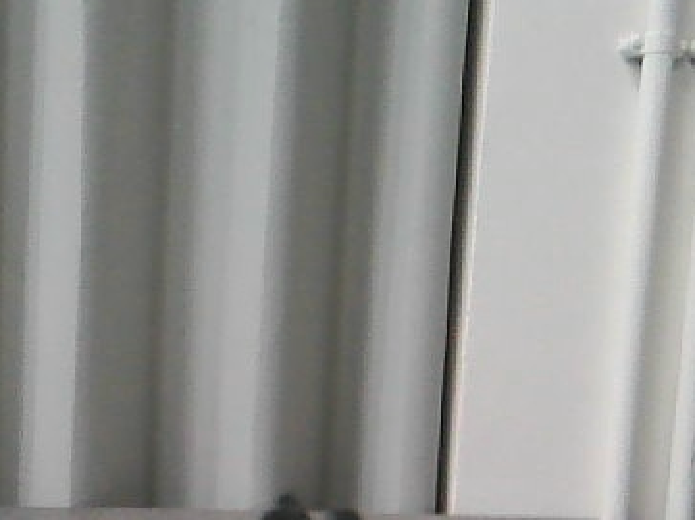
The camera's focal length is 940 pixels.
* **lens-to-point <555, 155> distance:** 0.698m
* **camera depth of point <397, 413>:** 0.700m
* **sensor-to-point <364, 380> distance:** 0.705m
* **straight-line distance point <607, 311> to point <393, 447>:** 0.188m
